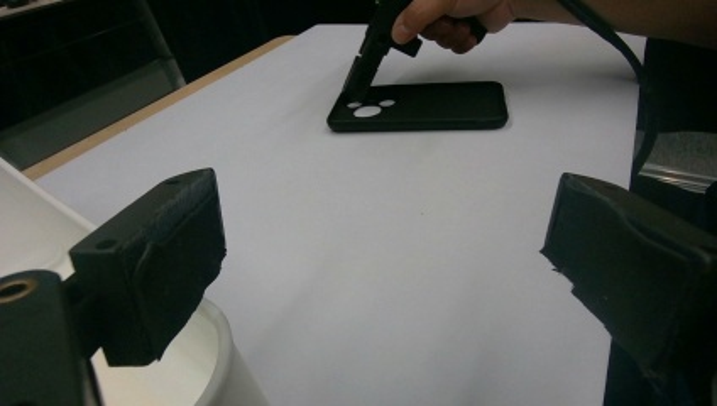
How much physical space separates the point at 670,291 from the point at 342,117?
0.33 m

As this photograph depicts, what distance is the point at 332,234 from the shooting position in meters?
0.26

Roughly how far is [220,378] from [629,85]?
1.383 feet

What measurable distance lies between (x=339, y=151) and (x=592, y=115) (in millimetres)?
225

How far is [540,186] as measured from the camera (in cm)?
25.9

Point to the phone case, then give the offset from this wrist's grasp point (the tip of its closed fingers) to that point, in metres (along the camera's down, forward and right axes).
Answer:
(432, 105), offset (-0.098, 0.248, 0.062)

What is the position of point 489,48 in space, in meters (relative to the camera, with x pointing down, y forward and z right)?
(-0.197, 0.464, 0.167)

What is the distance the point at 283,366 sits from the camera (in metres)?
0.19

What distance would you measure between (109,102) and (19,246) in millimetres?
1685

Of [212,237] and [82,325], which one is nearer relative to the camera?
[82,325]

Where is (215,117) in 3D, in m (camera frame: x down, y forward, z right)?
(-0.101, 0.433, -0.169)

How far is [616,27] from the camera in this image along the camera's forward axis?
335 mm

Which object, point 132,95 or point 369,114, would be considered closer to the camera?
point 369,114

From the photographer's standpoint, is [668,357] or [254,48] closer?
[668,357]

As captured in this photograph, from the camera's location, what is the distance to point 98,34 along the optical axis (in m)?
1.75

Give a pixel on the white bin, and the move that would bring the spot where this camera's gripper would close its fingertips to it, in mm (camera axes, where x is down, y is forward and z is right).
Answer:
(26, 229), offset (15, 127, -228)

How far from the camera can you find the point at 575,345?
0.17 m

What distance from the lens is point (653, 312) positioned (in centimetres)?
6.6

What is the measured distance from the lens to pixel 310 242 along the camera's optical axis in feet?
0.83
